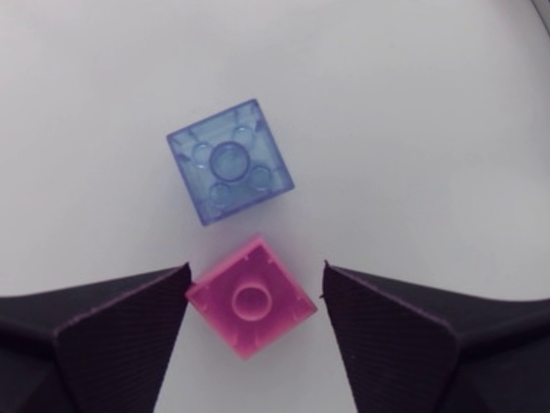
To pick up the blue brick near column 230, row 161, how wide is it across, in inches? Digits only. 1.2
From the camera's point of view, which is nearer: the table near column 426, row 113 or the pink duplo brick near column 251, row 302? pink duplo brick
